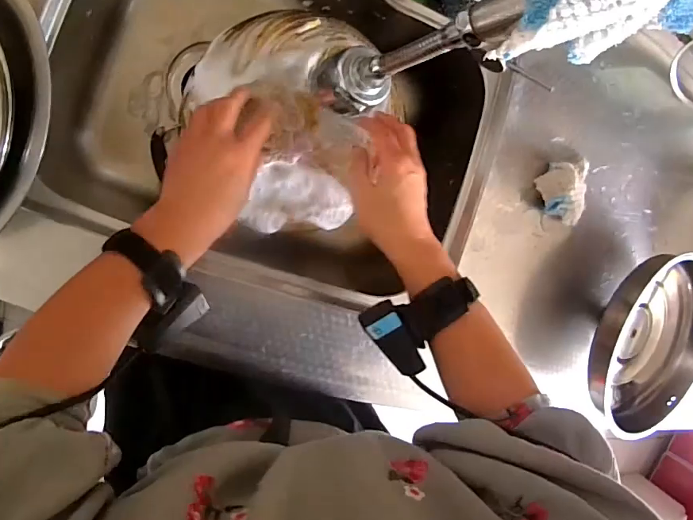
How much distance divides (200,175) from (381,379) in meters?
0.306

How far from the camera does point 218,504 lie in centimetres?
25.7

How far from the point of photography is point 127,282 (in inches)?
12.68

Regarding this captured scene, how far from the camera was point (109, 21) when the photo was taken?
52.1 cm

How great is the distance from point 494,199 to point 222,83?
327 mm

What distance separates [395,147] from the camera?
16.45 inches

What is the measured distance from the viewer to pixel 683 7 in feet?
0.743

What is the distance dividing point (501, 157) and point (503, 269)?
13.1 cm

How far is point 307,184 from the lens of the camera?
1.645ft

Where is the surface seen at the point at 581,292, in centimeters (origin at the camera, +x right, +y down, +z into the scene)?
(31.6, 5.0, 60.4)

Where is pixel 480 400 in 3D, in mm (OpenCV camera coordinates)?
(114, 120, 390)

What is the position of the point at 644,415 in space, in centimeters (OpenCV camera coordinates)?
(42.8, 23.2, 57.9)

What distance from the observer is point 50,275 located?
0.436m

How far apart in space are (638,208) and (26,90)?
75.4cm

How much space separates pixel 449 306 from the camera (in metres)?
0.400

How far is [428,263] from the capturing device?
396 mm
